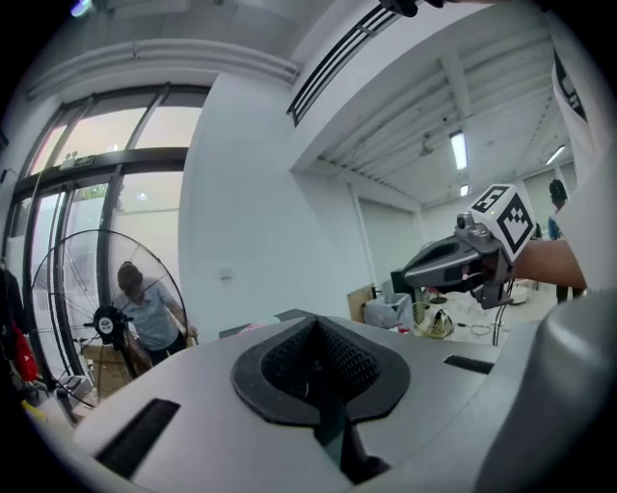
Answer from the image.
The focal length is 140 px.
Question: The spot at [271, 130] vs the spot at [228, 246], which is nearer the lens?
Answer: the spot at [228, 246]

Question: The spot at [203, 231] vs the spot at [363, 212], which is nearer the lens?
Answer: the spot at [203, 231]

Question: The spot at [409, 274] vs the spot at [242, 181], which is nearer the lens?
Answer: the spot at [409, 274]

Question: Distance from camera to the spot at [228, 222]: does it exceed 2 m? True or false?
Answer: false

Question: How much distance lies between the spot at [271, 130] and the spot at [228, 246], point to point?
Answer: about 1.74 m

Question: If you measured straight from the spot at [242, 181] to the spot at [363, 212] with a ruler, what would you get?
Answer: about 2.34 m

